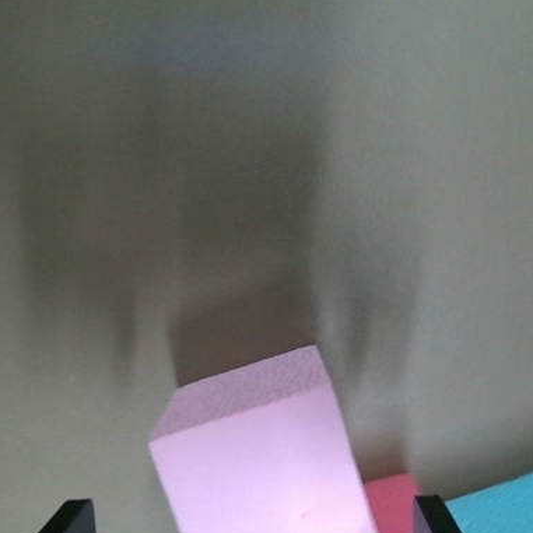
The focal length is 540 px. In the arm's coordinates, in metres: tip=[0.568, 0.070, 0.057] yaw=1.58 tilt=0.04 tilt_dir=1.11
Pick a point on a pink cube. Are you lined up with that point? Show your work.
Pink cube: at (265, 476)
Where the gripper would land: (256, 496)
Gap right in the picture ≈ 0.003 m
Gap up in the picture ≈ 0.007 m
Picture right, in the arm's axes = (cos(yaw), sin(yaw)) = (cos(1.58), sin(1.58)) = (-0.009, 1.000)
Picture up, in the arm's axes = (-sin(yaw), cos(yaw)) = (-1.000, -0.009)
Move = gap right * picture right + gap up * picture up = 0.003 * (-0.009, 1.000) + 0.007 * (-1.000, -0.009) = (-0.007, 0.003) m
New position = tip + move = (0.568, 0.070) + (-0.007, 0.003) = (0.561, 0.073) m
Length of the move = sqrt((-0.007)^2 + 0.003^2) = 0.008 m
Lined up (within 0.02 m)? 0.008 < 0.02, so yes
